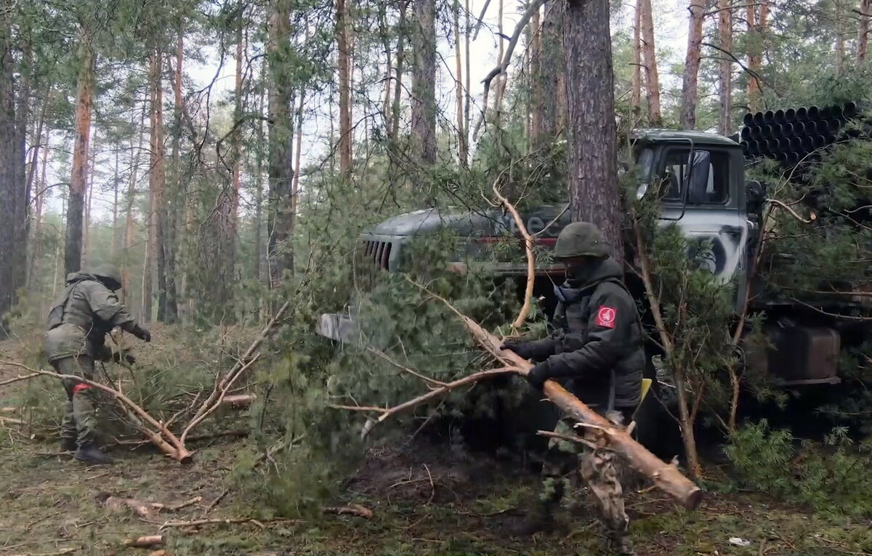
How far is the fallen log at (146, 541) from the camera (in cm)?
393.8
